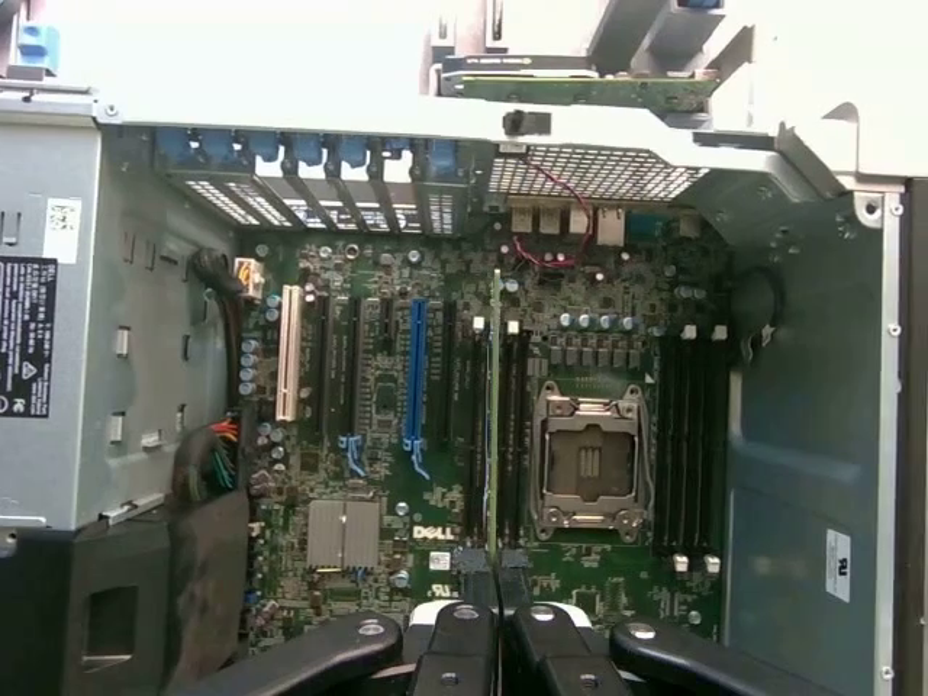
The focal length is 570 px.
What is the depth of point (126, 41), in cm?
39.4
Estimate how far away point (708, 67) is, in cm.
33.0
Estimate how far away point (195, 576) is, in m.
0.277
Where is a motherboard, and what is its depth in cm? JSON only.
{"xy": [456, 395], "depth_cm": 37.4}
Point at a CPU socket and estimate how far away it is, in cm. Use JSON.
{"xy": [587, 441], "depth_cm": 37.2}
